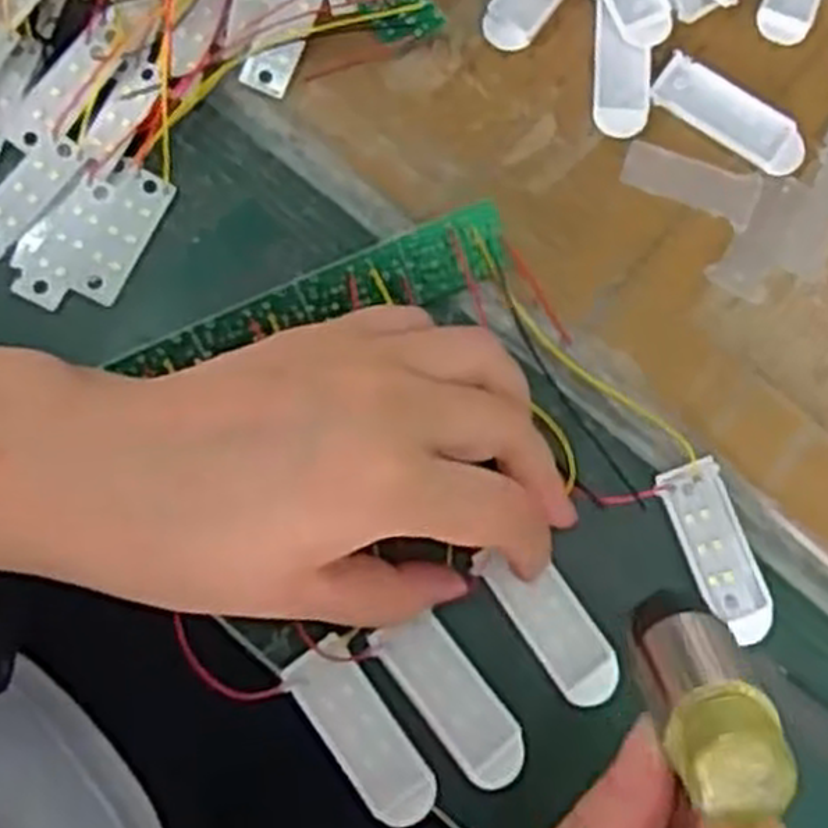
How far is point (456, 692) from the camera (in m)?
0.33
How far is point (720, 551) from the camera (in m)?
0.34
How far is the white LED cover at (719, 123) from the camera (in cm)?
38.9
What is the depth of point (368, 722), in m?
0.32
